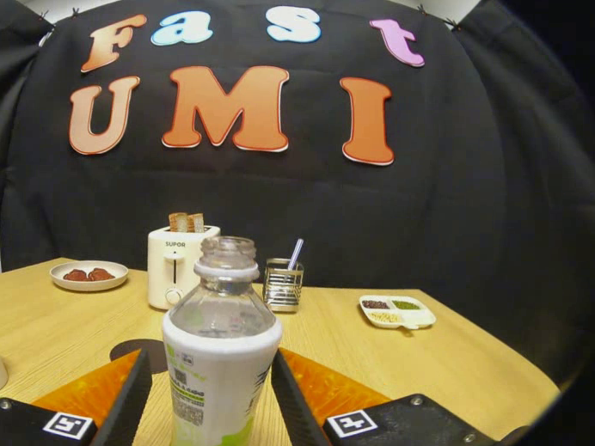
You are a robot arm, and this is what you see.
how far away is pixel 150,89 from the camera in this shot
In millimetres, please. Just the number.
677
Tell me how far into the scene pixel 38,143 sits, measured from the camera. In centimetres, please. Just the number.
66.2
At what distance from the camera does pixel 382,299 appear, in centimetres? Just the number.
58.9
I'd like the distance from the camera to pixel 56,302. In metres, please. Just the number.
0.363
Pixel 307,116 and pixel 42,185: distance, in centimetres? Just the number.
92.2
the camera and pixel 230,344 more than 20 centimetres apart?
No
